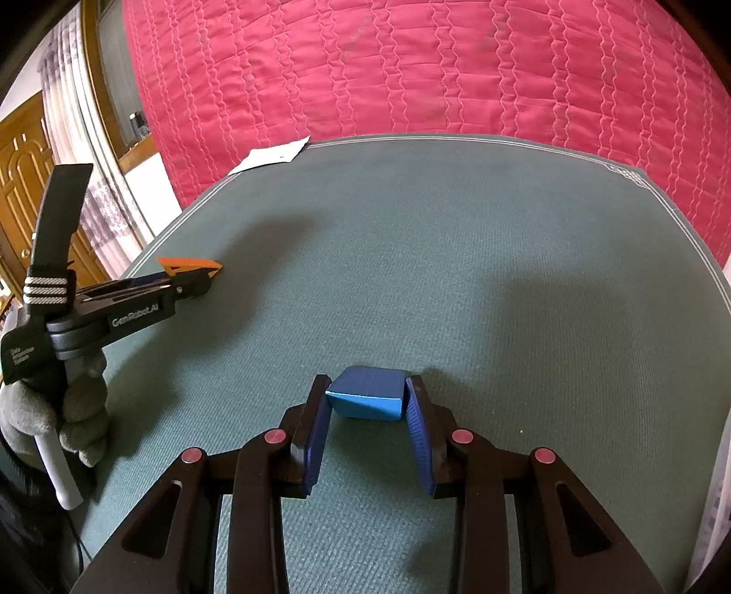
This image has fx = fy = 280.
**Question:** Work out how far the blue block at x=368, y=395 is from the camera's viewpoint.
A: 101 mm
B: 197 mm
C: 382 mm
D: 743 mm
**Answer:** A: 101 mm

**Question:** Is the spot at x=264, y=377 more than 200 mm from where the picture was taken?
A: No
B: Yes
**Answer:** A: No

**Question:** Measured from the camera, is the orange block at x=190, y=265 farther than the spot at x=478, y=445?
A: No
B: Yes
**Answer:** B: Yes

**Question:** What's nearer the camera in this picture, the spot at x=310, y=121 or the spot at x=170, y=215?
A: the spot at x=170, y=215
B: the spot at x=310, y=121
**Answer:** B: the spot at x=310, y=121

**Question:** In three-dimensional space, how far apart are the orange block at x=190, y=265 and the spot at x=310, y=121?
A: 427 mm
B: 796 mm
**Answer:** A: 427 mm

